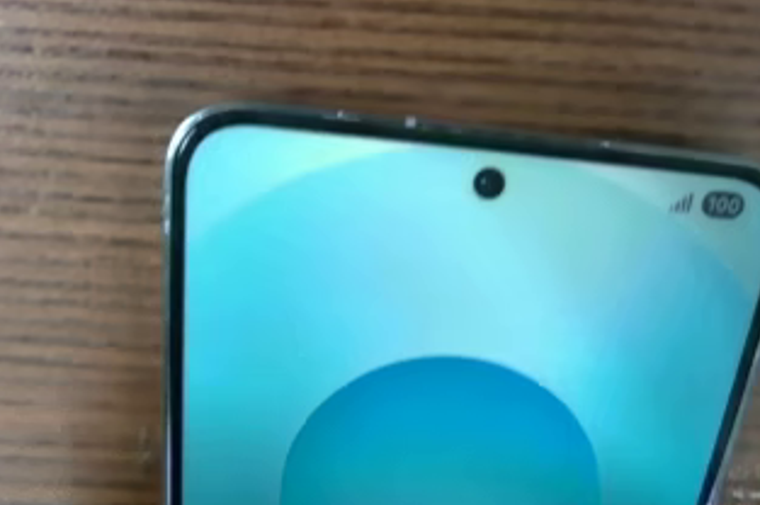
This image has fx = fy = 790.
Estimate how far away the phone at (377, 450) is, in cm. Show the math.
Physical size ≈ 7.0 cm
Edges: (168, 450), (724, 450)
Size in the image = 724 − 168 = 556 px
Distance from the camera = focal length × physical size ÷ size in the image = 790 × 7.0 ÷ 556 = 9.9 cm
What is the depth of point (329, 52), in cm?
9.0
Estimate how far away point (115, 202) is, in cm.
9.5
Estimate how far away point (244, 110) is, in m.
0.09
